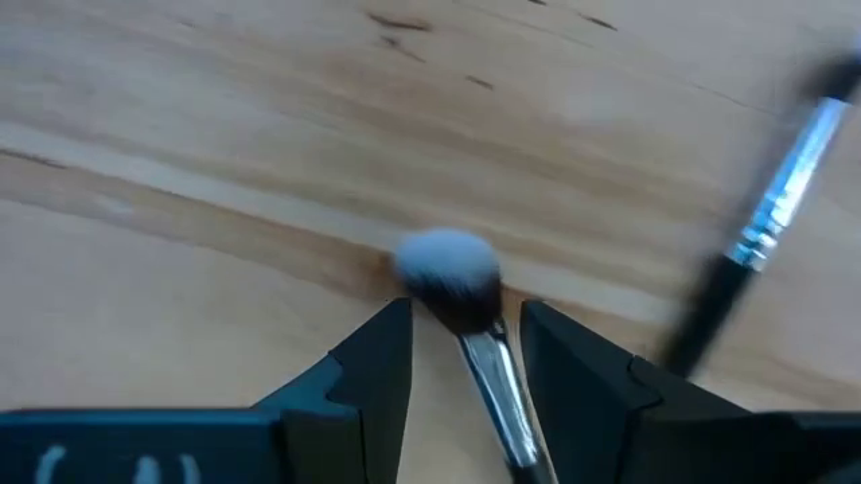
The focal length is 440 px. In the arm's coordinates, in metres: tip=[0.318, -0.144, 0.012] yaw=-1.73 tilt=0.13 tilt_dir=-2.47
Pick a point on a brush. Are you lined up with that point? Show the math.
Brush: at (463, 303)
Going straight down, the gripper lands at: (473, 323)
Offset right in the picture ≈ -0.004 m
Offset up in the picture ≈ 0.010 m
Picture right, in the arm's axes = (cos(yaw), sin(yaw)) = (cos(-1.73), sin(-1.73)) = (-0.159, -0.987)
Picture up, in the arm's axes = (-sin(yaw), cos(yaw)) = (0.987, -0.159)
Move = offset right · picture right + offset up · picture up = -0.004 · (-0.159, -0.987) + 0.010 · (0.987, -0.159) = (0.011, 0.002) m
Target = tip + move = (0.318, -0.144) + (0.011, 0.002) = (0.329, -0.142) m
Distance to move = √(0.011² + 0.002²) = 0.011 m
Lined up (within 0.02 m)? 0.011 < 0.02, so yes
